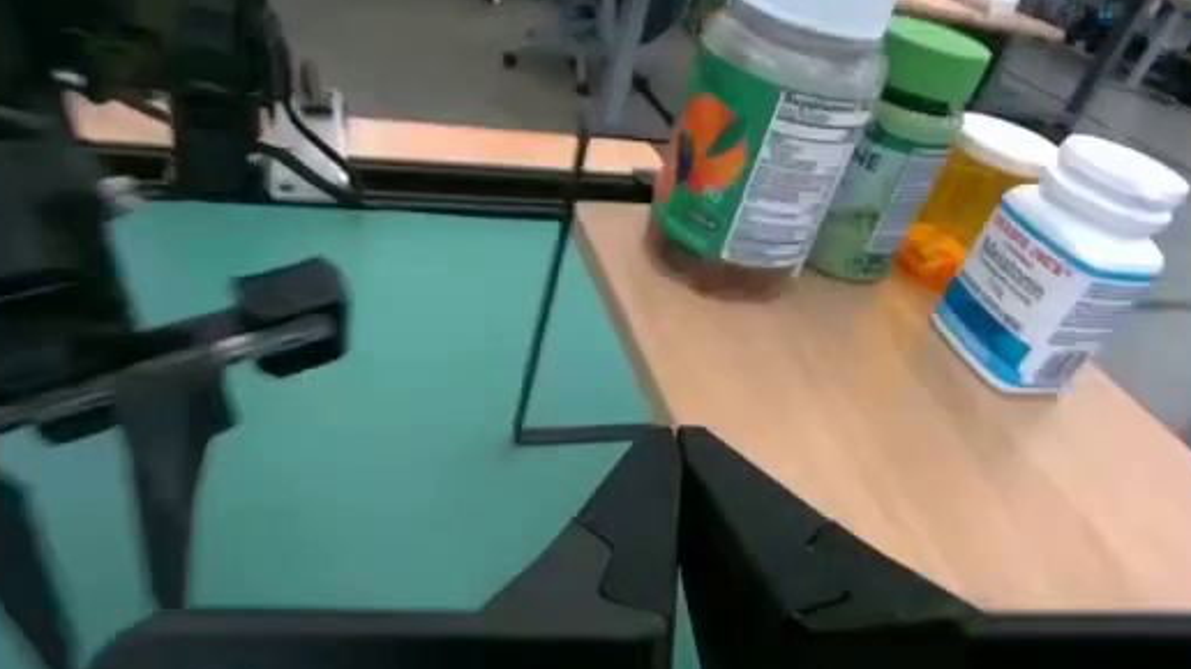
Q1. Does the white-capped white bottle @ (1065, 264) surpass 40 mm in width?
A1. yes

